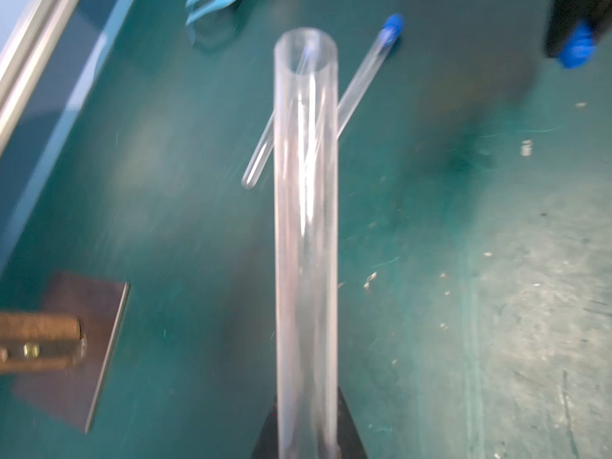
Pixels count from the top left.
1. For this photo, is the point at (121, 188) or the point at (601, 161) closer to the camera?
The point at (601, 161).
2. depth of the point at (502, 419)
14.7cm.
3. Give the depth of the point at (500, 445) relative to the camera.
14.4cm.
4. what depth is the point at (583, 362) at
14.4cm.
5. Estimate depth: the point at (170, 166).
30.6cm.
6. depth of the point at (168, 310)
24.8cm.
